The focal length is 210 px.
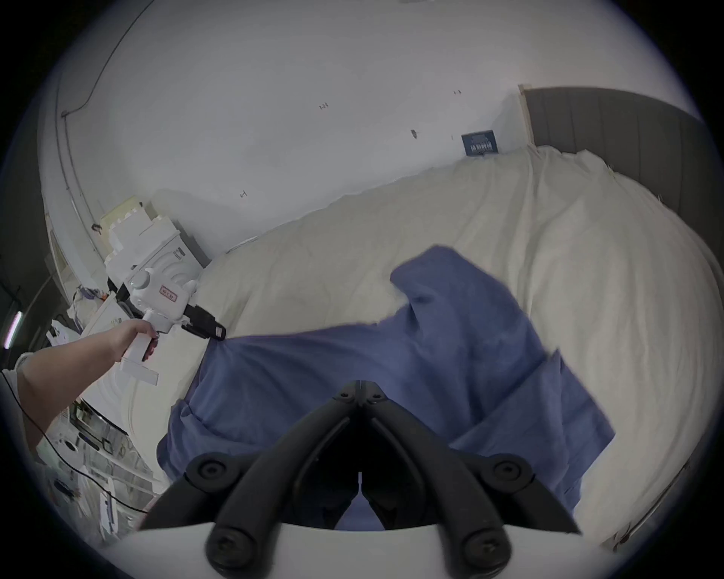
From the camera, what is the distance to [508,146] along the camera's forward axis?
0.749 metres

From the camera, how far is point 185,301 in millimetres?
332

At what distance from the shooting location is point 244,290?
564mm

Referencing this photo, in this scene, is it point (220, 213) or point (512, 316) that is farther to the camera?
point (220, 213)

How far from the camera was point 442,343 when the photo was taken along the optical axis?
0.228 m

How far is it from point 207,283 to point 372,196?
828 mm

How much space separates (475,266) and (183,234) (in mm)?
1800

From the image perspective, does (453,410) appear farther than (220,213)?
No

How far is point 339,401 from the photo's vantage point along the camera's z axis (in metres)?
0.085

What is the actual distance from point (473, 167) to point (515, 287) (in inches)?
25.46

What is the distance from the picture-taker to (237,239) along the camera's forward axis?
125.4 cm

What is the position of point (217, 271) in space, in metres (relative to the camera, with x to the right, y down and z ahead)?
(-0.713, -0.090, 0.898)

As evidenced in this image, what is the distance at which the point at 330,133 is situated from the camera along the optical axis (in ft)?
2.739

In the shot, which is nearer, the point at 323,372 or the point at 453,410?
the point at 453,410

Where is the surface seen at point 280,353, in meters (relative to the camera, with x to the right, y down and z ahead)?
(-0.124, 0.095, 0.300)

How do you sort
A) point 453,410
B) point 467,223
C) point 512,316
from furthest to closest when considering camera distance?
point 467,223
point 512,316
point 453,410

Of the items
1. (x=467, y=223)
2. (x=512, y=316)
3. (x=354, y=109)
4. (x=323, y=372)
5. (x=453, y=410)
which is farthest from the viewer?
(x=354, y=109)

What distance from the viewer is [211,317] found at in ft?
1.261

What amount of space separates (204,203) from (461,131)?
61.20 inches

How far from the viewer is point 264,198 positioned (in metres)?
1.066

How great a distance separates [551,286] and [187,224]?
1877 millimetres

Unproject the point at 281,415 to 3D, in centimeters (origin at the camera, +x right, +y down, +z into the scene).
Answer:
(-10.2, 15.8, 22.8)

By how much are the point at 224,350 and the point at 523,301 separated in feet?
1.675
